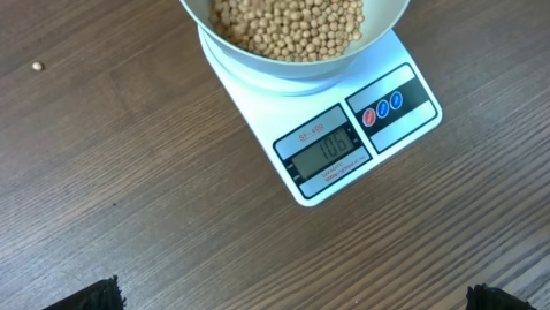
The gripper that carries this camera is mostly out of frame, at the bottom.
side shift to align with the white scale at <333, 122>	right by 2.4 cm
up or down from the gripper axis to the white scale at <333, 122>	down
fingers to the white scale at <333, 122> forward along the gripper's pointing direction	22.9 cm
